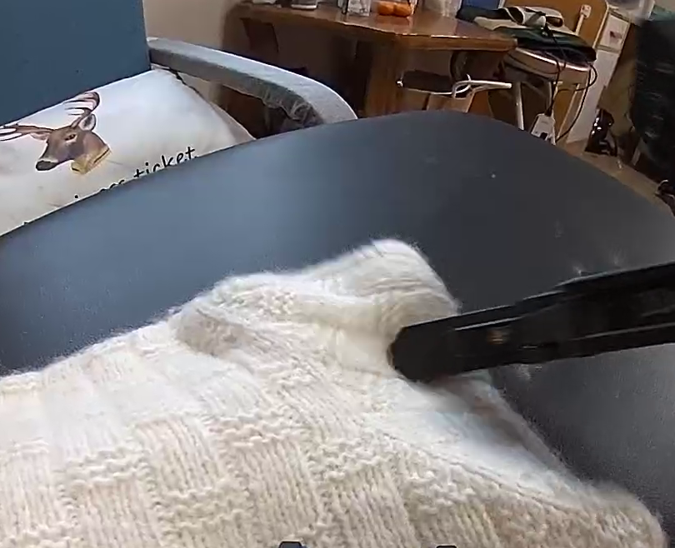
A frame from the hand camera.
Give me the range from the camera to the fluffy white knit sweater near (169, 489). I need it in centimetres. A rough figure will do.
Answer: ~12 cm
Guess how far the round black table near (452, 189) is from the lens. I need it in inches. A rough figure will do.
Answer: ~17 in
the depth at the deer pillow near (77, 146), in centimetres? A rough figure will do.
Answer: ~62 cm
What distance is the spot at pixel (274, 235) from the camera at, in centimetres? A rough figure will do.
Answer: ~34 cm
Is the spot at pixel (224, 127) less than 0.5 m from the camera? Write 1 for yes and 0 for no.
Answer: 0
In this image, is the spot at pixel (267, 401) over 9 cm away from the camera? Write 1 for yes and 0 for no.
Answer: 1
